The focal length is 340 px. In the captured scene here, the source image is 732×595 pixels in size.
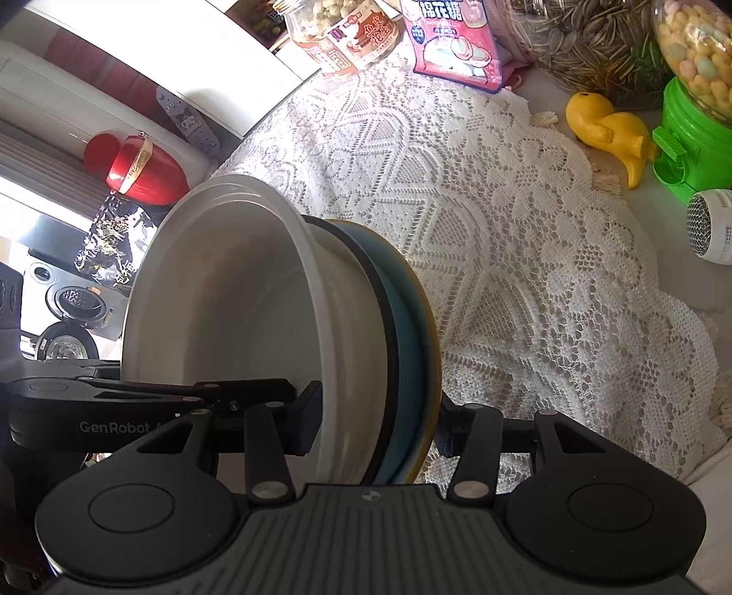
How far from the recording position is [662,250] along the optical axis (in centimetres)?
14.0

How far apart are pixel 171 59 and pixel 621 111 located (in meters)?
1.72

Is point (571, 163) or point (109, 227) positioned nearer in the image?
point (571, 163)

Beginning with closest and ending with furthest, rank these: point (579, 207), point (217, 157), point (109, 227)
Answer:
point (579, 207), point (109, 227), point (217, 157)

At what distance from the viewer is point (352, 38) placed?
1.035ft

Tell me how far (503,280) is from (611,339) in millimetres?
76

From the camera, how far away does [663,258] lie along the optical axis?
13.9 cm

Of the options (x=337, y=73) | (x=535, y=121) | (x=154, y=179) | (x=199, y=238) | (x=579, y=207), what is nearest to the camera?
(x=199, y=238)

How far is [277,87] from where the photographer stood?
1.38 metres

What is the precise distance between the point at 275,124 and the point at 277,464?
50.2cm

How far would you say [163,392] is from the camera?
0.357 ft

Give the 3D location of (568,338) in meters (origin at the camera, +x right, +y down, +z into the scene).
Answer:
(0.106, 0.016, 0.162)

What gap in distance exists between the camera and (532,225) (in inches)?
7.58

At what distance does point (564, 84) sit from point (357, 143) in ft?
0.68

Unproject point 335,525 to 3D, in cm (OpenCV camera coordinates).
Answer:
(-0.6, 3.5, 4.7)

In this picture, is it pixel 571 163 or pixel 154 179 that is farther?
pixel 154 179

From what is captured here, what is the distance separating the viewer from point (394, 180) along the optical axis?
27.2 centimetres

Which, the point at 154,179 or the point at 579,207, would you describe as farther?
the point at 154,179

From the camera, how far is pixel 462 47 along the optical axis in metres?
0.23

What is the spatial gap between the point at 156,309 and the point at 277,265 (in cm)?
6.4

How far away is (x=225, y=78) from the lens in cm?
123.6

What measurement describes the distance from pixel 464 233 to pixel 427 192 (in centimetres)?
5.1

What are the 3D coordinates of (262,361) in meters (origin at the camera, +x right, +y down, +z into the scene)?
(-0.052, 0.025, 0.155)
